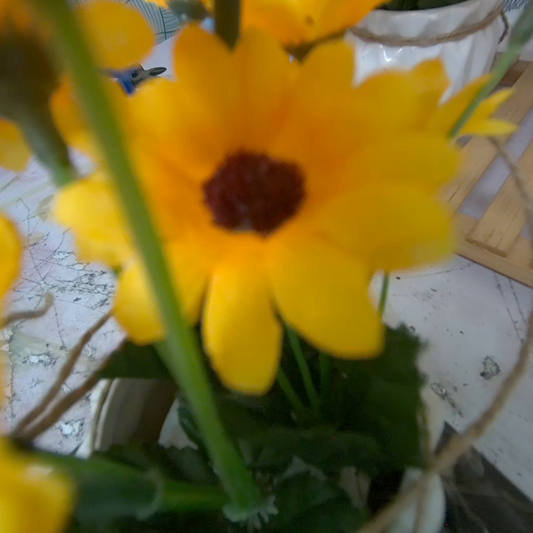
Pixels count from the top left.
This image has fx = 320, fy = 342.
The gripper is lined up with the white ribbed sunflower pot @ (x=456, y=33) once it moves 3.8 inches to the right and 4.3 inches up.
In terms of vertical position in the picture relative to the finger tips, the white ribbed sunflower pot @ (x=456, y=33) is further up.
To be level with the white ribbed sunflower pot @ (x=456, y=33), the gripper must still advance 5.3 inches.
